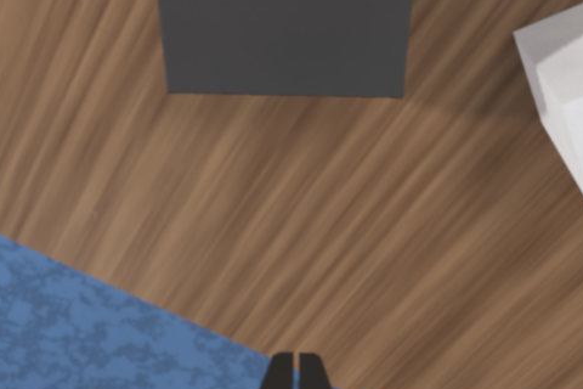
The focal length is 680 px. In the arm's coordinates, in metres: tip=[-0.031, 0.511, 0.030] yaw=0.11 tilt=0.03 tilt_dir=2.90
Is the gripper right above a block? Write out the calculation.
Block: at (286, 16)
Going straight down, the gripper lands at: (310, 112)
Gap right in the image ≈ -0.007 m
Gap up in the image ≈ 0.052 m
Image right, in the arm's axes = (cos(yaw), sin(yaw)) = (cos(0.11), sin(0.11)) = (0.994, 0.110)
Image up, in the arm's axes = (-sin(yaw), cos(yaw)) = (-0.110, 0.994)
Move = gap right × image right + gap up × image up = -0.007 × (0.994, 0.110) + 0.052 × (-0.110, 0.994) = (-0.013, 0.051) m
Goal = tip + move = (-0.031, 0.511) + (-0.013, 0.051) = (-0.044, 0.562) m
Length of the move = √((-0.013)² + 0.051²) = 0.053 m
Lined up (within 0.02 m)? 0.053 ≥ 0.02, so no
